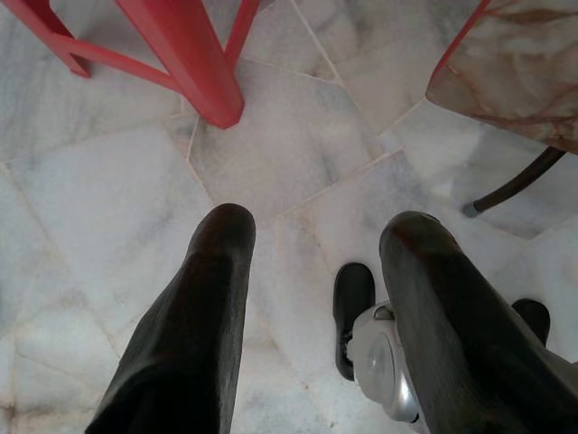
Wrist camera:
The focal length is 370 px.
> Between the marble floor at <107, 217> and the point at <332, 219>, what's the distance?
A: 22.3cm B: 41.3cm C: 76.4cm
B
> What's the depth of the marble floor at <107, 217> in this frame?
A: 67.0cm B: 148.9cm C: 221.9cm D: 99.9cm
A
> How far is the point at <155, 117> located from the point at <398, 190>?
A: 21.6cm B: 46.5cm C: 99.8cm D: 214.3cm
B
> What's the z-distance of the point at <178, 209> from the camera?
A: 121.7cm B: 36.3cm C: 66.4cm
C
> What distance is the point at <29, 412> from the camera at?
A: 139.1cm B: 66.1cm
B
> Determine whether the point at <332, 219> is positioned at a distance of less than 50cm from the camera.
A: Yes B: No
B
